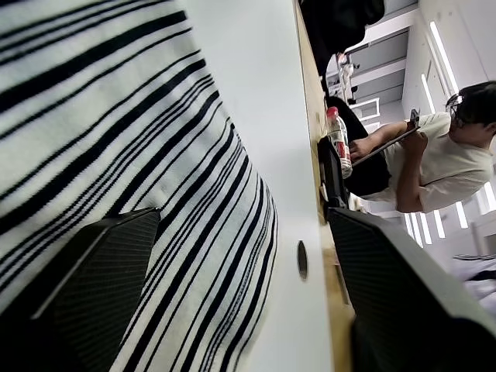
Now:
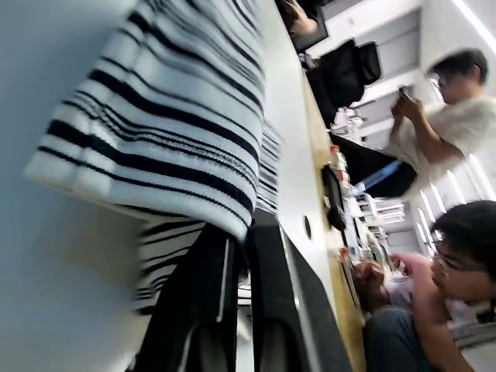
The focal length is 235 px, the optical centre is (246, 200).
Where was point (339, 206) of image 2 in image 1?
[339, 195]
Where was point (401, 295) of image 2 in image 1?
hidden
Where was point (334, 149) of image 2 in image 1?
[331, 112]
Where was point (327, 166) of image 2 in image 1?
[325, 139]
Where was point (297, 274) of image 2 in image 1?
on the gripper
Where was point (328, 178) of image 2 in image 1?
[326, 157]
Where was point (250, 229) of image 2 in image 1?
on the gripper
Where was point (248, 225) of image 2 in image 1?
moved
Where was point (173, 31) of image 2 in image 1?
out of view
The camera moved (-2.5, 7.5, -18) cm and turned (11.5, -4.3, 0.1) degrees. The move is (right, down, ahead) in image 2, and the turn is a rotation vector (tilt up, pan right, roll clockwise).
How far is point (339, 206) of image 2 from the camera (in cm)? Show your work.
Same point in image 1: (339, 195)
Lens distortion: small
Corrected for the turn = (339, 195) rotated by (-11.5, 4.3, -0.1) degrees = (362, 243)
Shift in y = 243 − 206 = 37 px
Pixels from centre = 243 − 200 = 43 px
Depth = (focal length × move down − pixels from centre × move ahead) / shift = (235 × 7.5 − 43 × (-18)) / 37 = (1762.5 − (-774)) / 37 = 2536.5 / 37 = 68.6 cm
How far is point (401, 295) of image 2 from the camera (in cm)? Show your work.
Same point in image 1: hidden, so can't triangulate
Depth ≈ 85.7 cm
